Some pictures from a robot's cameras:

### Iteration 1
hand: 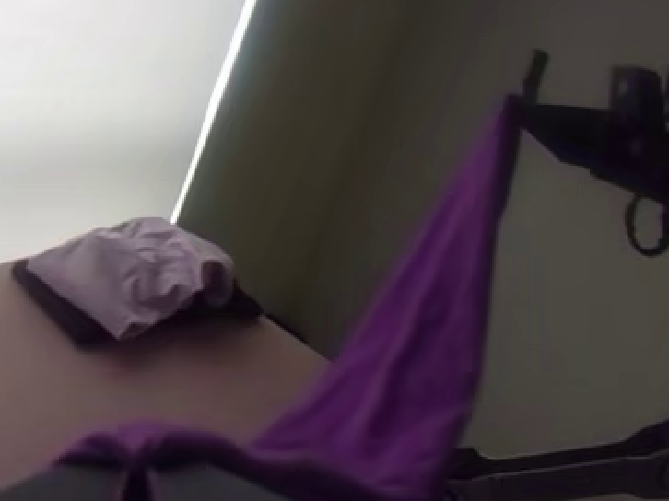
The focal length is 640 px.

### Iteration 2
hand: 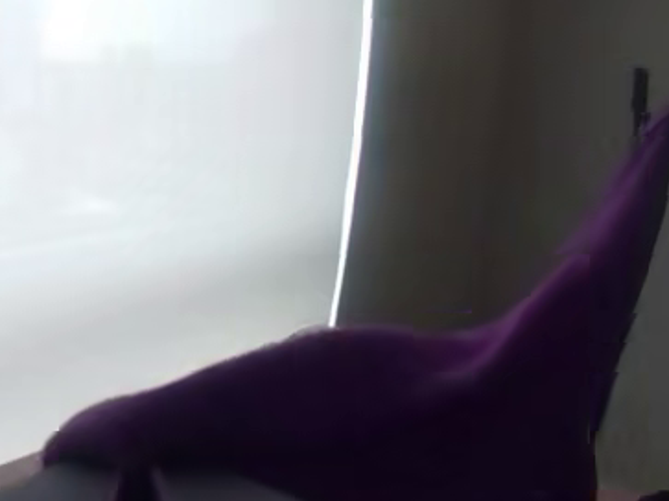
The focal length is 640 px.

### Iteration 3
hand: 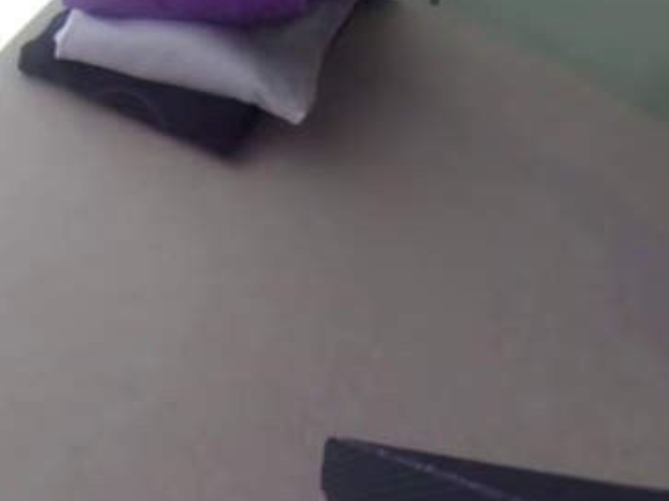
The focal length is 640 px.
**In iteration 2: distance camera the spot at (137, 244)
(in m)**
0.92

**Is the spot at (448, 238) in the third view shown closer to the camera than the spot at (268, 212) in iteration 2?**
Yes

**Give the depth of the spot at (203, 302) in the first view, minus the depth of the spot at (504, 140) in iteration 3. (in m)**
0.38

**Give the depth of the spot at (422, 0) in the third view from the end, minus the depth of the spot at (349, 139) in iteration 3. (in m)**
1.56

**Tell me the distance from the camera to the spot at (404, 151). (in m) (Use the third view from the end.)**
2.14

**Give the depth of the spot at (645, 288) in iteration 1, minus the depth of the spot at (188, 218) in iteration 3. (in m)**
1.38

